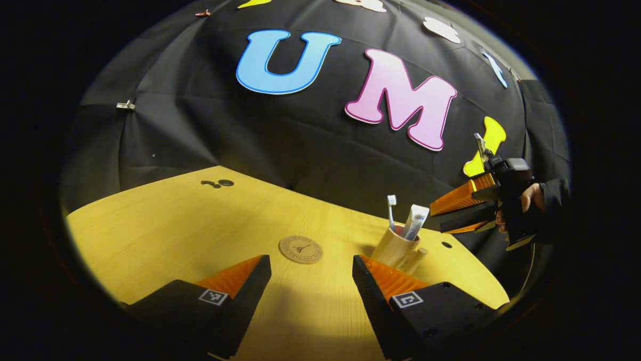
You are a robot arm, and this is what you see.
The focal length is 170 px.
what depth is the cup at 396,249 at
27.8 cm

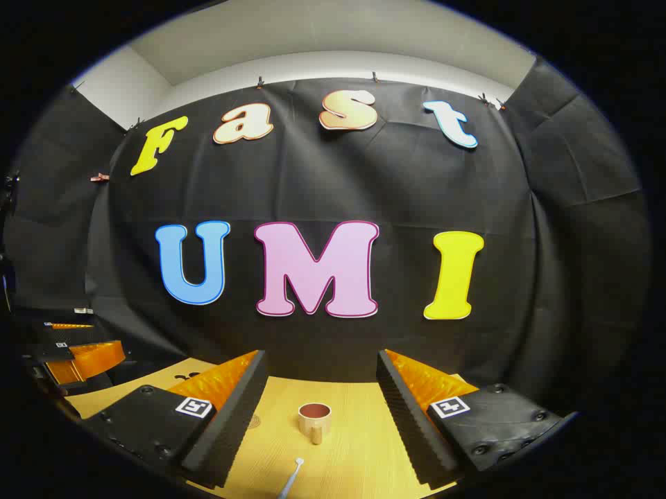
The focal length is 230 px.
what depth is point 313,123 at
62.0 cm

